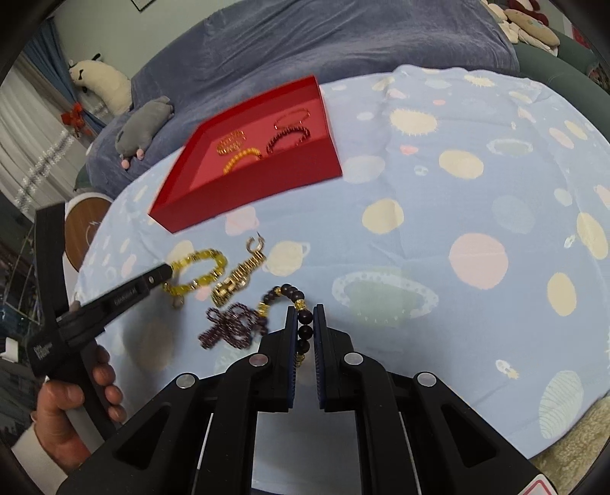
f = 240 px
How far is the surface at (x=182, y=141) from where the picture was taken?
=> 0.844 m
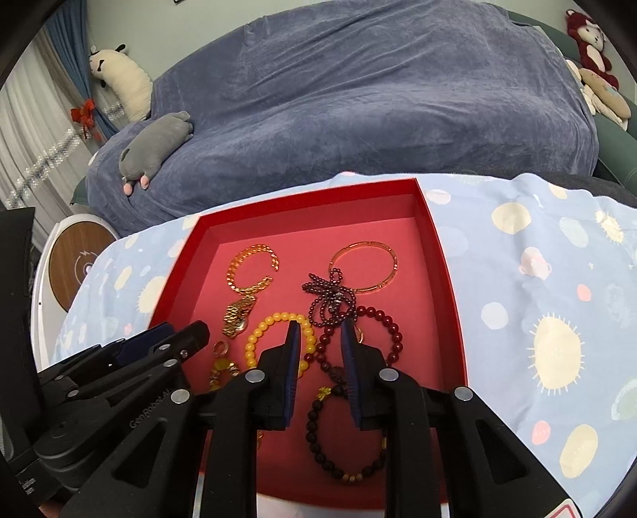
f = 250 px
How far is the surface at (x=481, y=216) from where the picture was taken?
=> 0.216 m
